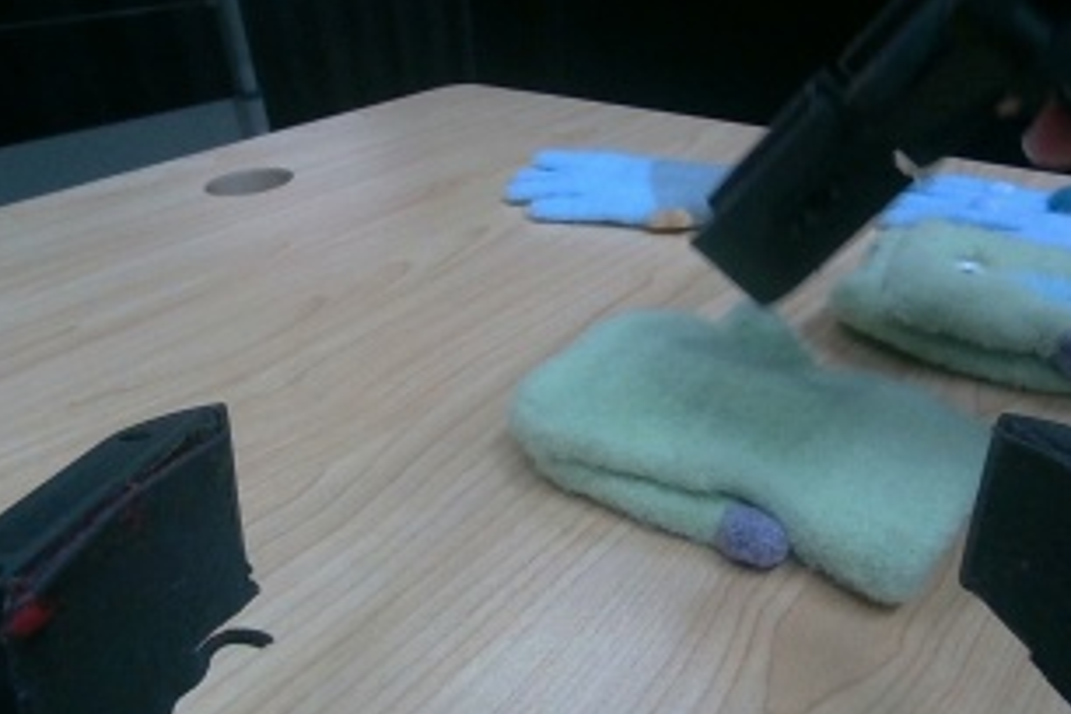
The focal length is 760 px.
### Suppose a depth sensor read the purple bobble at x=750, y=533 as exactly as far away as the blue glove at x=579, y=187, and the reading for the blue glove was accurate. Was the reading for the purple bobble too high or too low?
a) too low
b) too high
b) too high

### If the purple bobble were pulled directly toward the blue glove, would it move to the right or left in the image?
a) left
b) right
a) left

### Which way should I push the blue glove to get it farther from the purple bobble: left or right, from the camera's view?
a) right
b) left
b) left

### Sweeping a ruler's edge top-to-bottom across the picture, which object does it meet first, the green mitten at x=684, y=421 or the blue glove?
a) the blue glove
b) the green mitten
a) the blue glove

